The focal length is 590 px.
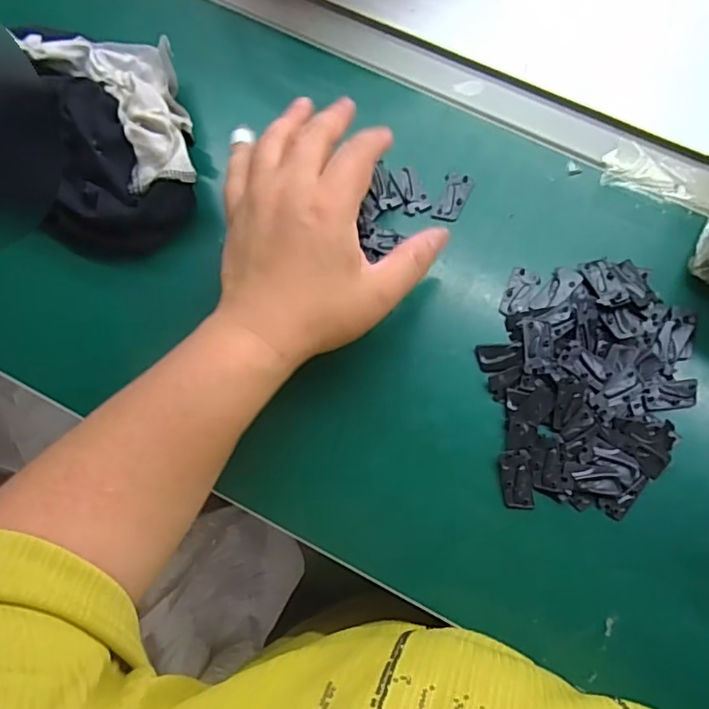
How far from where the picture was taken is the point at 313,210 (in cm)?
31.2

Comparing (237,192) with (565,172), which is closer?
(237,192)

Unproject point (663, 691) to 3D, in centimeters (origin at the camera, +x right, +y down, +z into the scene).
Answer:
(17.4, 19.0, 31.1)

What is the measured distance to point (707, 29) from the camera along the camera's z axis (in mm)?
408

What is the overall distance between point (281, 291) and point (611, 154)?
243mm

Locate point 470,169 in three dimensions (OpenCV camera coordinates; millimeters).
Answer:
(77, -121, 396)

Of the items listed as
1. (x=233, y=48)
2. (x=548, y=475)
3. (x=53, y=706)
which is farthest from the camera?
(x=233, y=48)

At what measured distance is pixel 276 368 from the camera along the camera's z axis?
31.4cm

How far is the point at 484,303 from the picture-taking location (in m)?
0.374

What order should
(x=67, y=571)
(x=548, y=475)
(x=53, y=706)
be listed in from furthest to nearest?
1. (x=548, y=475)
2. (x=67, y=571)
3. (x=53, y=706)

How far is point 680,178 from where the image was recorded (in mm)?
380

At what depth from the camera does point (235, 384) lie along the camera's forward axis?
30.0cm

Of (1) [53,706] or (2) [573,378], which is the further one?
(2) [573,378]

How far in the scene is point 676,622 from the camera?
1.057 feet

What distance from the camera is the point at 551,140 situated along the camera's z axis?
1.304 feet

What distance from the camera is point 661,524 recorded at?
1.102 feet

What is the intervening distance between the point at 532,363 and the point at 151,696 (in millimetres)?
262

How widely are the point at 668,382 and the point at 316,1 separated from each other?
360 mm

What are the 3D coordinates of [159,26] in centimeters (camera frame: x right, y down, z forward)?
(-14.1, -23.6, 45.0)

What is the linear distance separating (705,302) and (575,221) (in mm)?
94

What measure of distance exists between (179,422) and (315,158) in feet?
0.516

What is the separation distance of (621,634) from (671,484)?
0.303ft

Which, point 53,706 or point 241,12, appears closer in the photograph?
point 53,706
